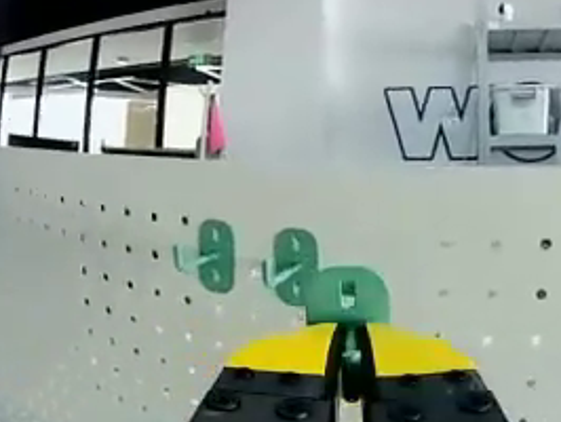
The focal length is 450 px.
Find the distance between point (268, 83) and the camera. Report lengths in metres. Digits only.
2.71
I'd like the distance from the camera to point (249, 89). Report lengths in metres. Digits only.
2.77
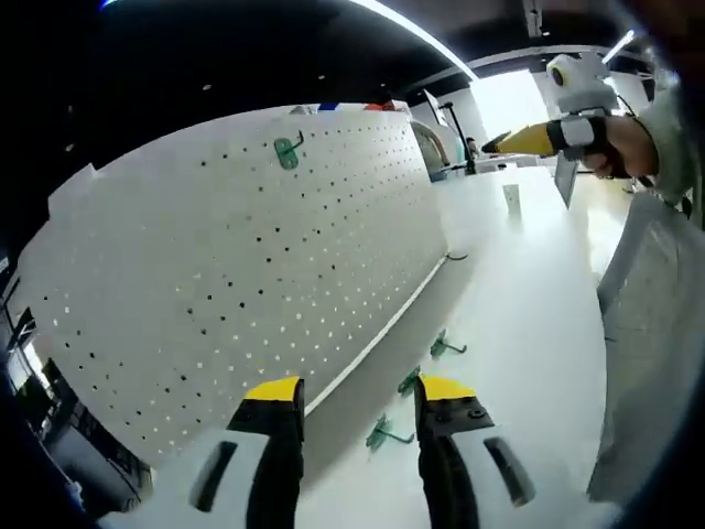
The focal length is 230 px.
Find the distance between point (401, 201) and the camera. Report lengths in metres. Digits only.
0.42
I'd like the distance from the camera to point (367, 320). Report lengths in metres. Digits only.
0.35
